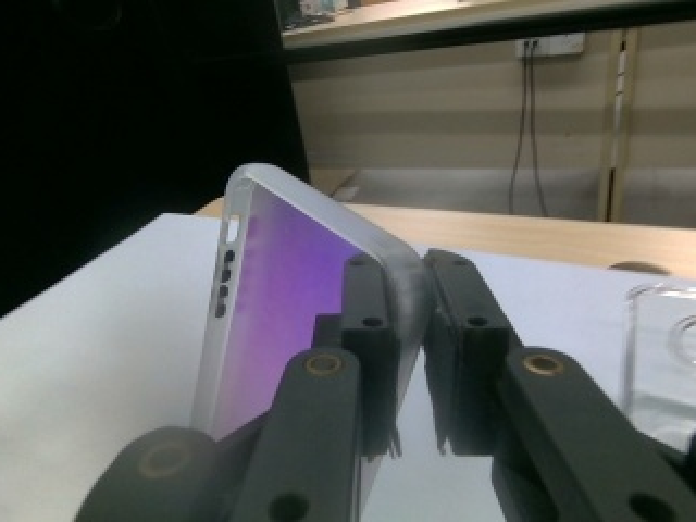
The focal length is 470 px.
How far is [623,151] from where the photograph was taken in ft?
4.289

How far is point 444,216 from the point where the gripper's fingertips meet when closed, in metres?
0.410

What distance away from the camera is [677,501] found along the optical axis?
4.5 centimetres

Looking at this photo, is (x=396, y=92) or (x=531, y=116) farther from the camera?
(x=396, y=92)

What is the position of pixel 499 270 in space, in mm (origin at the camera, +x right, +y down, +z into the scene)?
(122, 8, 376)

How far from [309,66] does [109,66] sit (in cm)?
67.7

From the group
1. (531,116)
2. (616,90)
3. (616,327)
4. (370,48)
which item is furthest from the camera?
(531,116)

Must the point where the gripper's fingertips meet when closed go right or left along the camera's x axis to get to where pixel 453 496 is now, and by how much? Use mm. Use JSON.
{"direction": "right", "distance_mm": 41}

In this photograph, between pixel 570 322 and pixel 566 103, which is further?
pixel 566 103

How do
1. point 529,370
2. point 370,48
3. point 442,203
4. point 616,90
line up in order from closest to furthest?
point 529,370 → point 370,48 → point 616,90 → point 442,203

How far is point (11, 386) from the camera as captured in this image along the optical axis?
0.393 m

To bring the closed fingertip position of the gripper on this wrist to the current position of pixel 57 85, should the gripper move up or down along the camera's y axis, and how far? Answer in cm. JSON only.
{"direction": "up", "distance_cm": 38.9}

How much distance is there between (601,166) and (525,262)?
1183 mm

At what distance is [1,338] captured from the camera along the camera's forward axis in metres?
0.460

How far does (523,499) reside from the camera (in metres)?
0.067

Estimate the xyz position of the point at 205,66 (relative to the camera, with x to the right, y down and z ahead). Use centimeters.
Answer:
(-40.4, -55.4, 135.0)

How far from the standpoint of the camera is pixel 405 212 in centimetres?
53.5

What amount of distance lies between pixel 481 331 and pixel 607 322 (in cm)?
27.7

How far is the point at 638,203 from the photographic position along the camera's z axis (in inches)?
62.10

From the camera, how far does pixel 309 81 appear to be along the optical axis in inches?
65.05

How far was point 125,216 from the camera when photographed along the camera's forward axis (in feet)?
3.954

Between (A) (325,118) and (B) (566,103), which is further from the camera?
(A) (325,118)

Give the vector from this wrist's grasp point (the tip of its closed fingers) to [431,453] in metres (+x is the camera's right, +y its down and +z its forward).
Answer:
(0.034, 0.098, 0.146)

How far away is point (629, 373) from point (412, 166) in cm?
143.4

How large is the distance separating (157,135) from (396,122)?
0.750m

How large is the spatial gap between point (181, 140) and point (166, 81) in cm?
16.0

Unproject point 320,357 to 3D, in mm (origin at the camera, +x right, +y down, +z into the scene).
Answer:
(-4, 14, 71)
